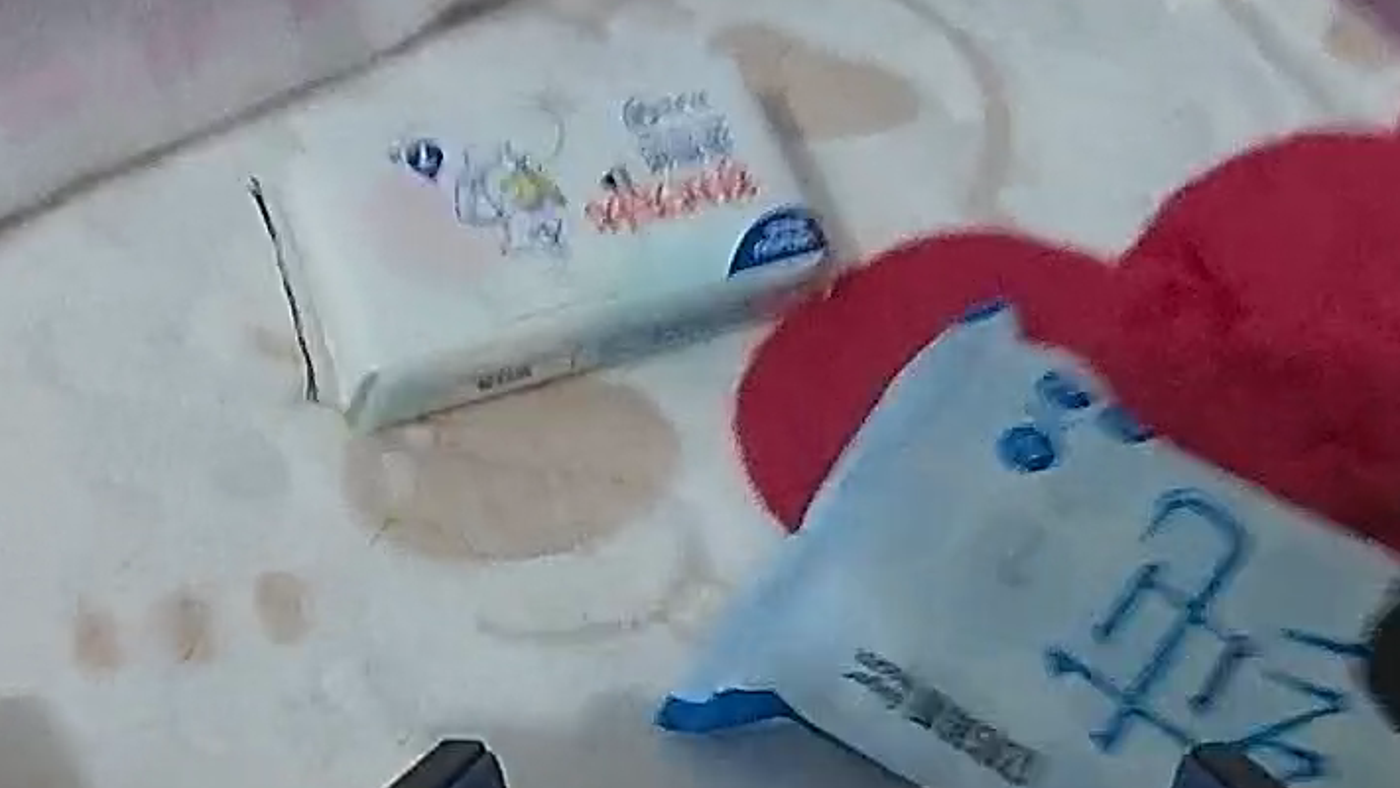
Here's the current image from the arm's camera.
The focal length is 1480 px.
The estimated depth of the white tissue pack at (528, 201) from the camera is 8.7 in.
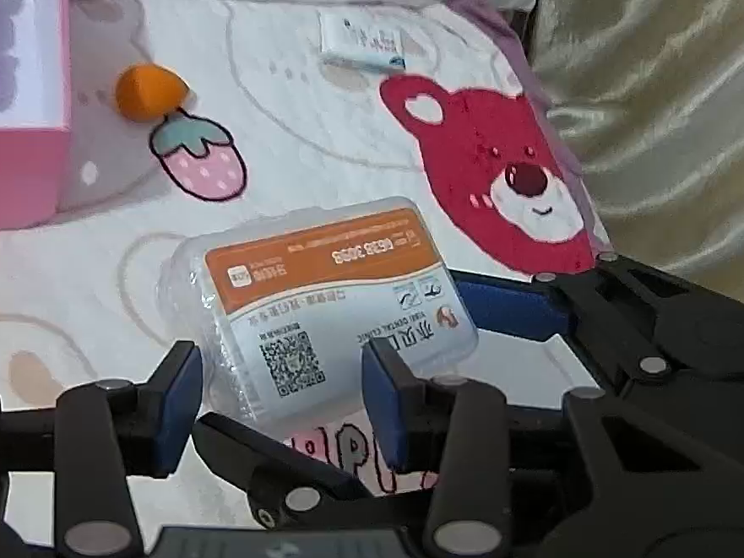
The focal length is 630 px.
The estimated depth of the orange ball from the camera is 16.5 in.
